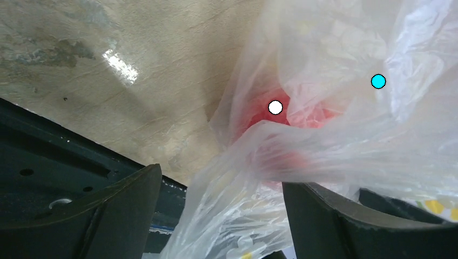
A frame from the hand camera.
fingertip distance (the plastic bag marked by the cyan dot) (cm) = 14.3
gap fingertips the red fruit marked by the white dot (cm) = 6.3
